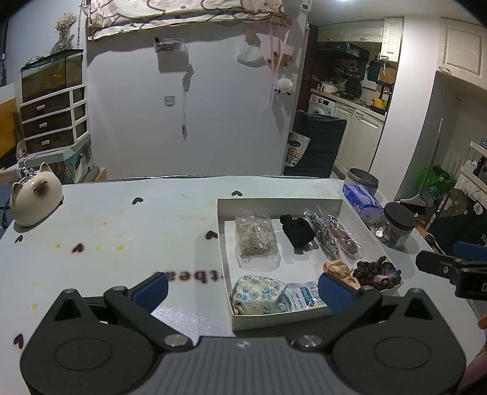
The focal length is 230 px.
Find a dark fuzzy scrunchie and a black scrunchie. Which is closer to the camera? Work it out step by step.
Dark fuzzy scrunchie: pixel (377, 270), depth ≈ 35.6 cm
Black scrunchie: pixel (297, 231), depth ≈ 44.3 cm
Depths: 35.6 < 44.3
Closer to the camera: dark fuzzy scrunchie
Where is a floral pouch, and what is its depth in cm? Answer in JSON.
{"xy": [259, 293], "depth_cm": 30.4}
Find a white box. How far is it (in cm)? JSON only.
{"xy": [280, 203], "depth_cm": 50.8}
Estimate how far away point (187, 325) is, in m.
0.30
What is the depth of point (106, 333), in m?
0.06
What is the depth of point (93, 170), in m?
1.05
